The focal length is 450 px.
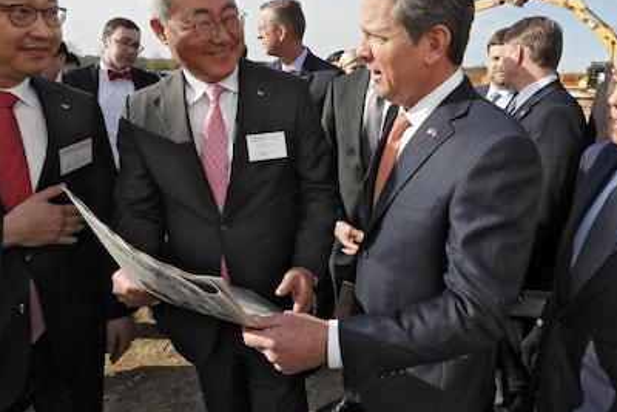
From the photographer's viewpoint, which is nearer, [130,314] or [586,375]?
[586,375]

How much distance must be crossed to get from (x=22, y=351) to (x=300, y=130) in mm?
1455

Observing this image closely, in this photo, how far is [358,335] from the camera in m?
1.36

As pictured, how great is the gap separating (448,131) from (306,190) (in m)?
0.88

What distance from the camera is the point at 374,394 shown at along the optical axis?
176cm

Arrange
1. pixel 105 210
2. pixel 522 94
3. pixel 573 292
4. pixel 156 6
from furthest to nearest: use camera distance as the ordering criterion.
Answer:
pixel 522 94 > pixel 105 210 > pixel 156 6 > pixel 573 292

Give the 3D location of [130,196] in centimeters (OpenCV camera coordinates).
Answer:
(-78, -5, 212)

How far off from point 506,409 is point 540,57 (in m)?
2.56

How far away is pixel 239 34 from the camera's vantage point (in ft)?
6.41

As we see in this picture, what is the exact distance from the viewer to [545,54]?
3.28 metres

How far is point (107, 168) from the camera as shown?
237 cm

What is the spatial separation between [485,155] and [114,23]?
19.4 feet

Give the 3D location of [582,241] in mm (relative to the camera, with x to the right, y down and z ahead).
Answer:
(1012, 133, 1573)

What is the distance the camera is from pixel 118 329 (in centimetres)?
246

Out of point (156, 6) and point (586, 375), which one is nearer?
point (586, 375)

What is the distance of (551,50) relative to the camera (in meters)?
3.28

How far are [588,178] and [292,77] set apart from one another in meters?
1.38

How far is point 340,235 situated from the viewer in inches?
86.1

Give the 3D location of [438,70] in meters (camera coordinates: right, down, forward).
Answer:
(0.45, -0.47, 1.49)

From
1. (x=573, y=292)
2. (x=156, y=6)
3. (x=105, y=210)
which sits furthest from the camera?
(x=105, y=210)

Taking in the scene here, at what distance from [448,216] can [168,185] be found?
1.22m

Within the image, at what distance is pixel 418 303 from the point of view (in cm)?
142

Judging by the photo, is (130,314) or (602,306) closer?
(602,306)
